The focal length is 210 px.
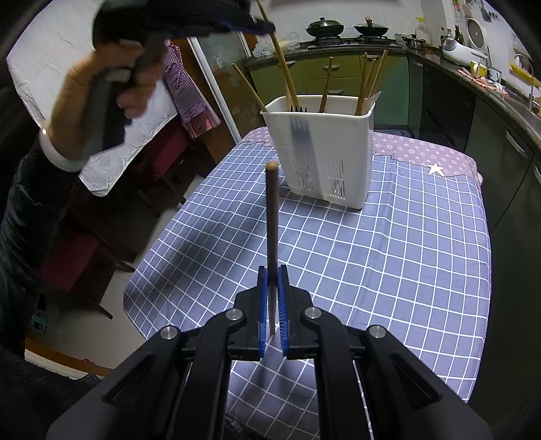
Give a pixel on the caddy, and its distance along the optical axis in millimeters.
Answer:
(324,149), 245 millimeters

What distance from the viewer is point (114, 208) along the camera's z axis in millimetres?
1889

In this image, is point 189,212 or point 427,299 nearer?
point 427,299

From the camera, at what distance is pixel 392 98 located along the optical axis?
124.1 centimetres

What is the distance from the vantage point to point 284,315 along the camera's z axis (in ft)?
0.267

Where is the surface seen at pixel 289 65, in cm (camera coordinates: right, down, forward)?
(15.8, -121.4, 125.7)

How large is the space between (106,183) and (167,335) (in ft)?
3.367

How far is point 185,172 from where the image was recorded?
1.958 m

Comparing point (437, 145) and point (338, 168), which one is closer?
point (338, 168)

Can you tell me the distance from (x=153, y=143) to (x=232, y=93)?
62.7 cm

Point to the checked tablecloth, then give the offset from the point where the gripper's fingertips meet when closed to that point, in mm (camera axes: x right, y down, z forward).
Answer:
(388, 264), offset (156, 17, 109)

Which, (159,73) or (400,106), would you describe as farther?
(400,106)

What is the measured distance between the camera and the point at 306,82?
1356mm

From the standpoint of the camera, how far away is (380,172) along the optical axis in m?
0.334

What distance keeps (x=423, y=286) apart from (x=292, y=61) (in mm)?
1658

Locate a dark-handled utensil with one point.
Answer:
[272, 216]

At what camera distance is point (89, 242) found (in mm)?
1021

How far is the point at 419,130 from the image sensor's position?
1.167 m

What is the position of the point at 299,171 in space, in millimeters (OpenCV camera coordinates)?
(47, -80, 307)

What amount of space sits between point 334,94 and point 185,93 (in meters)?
1.125
